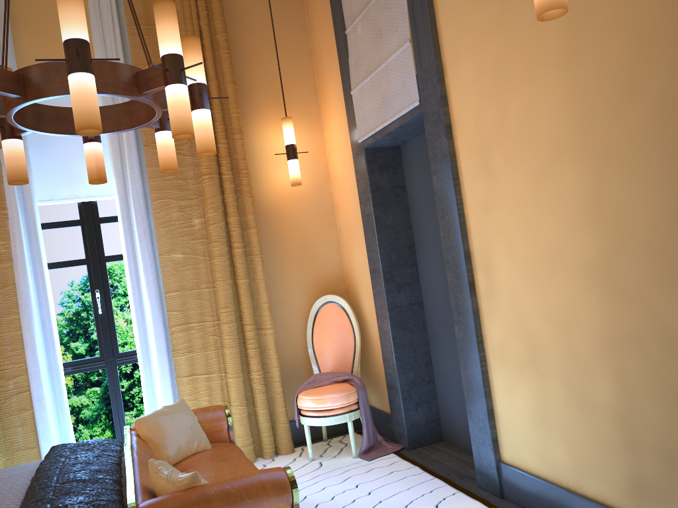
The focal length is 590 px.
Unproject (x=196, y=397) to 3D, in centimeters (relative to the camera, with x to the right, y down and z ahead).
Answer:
(-104, 97, 431)

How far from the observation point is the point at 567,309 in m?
2.53

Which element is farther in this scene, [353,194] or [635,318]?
[353,194]

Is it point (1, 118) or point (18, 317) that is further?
point (18, 317)

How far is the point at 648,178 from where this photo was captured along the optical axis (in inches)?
81.3

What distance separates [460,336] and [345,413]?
120cm

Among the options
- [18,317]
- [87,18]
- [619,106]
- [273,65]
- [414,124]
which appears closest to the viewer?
[619,106]

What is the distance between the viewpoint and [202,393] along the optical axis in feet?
14.2

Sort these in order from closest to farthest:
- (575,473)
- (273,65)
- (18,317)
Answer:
(575,473) → (18,317) → (273,65)

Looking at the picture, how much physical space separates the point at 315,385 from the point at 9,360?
6.76 ft

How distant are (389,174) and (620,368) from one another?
2.30 meters

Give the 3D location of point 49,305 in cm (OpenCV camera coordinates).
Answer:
(-199, 27, 404)

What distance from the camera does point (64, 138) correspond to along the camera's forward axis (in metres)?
4.41

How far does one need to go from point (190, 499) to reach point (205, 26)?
3516mm

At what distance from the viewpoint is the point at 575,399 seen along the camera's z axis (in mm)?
2564

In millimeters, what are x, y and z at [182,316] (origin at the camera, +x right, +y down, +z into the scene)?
(-1144, 367, 4288)

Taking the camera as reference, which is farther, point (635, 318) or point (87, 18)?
point (87, 18)

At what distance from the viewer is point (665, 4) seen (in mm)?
1918

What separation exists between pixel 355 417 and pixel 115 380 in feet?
6.13

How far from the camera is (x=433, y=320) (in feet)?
13.6

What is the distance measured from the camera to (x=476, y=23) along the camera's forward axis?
112 inches

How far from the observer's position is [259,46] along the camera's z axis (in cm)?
475

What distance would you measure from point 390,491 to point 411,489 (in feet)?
0.41
